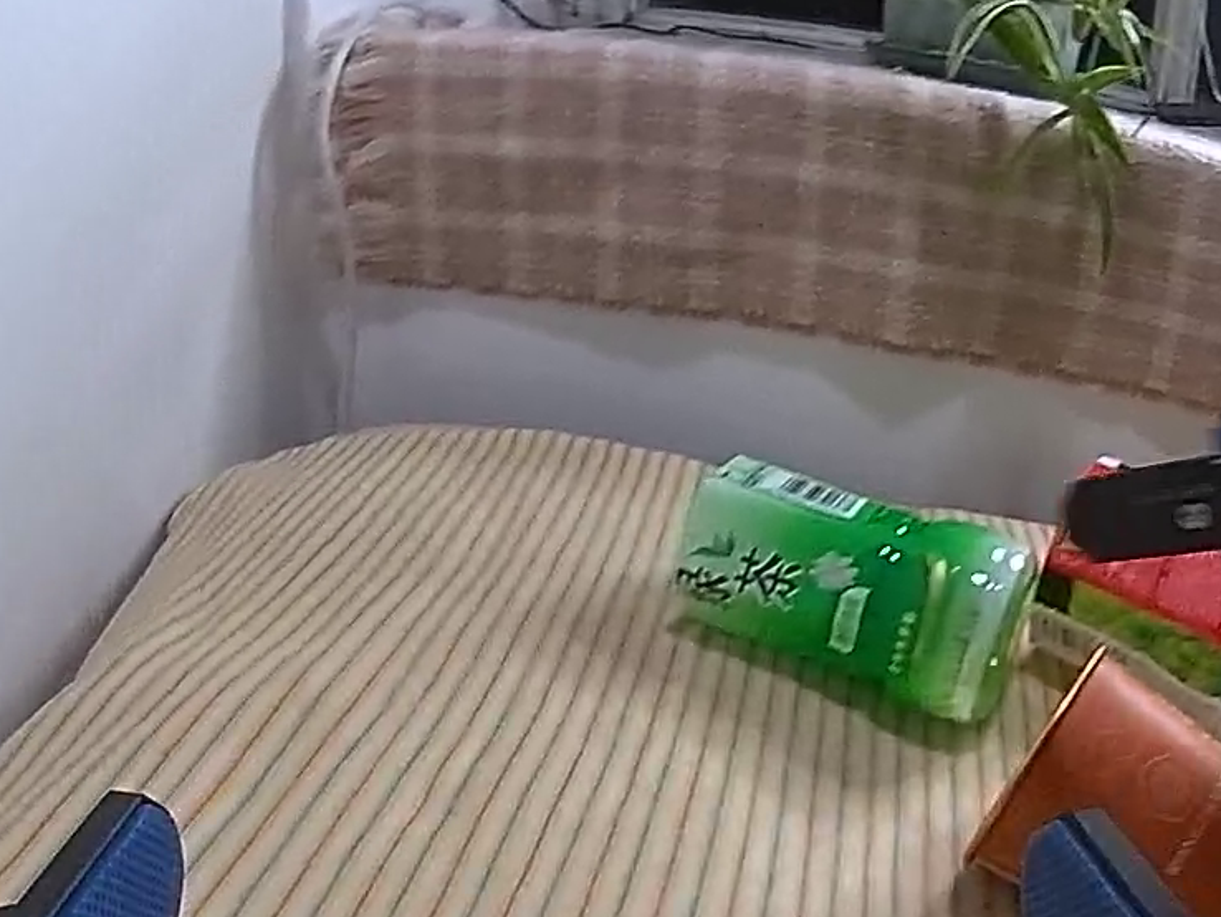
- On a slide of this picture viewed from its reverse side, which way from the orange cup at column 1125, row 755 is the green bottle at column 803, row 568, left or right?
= right
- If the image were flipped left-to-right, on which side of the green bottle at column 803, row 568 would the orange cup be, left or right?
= left
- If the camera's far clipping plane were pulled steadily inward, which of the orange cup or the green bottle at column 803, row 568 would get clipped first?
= the green bottle
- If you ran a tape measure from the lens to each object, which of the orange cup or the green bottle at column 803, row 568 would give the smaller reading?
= the orange cup
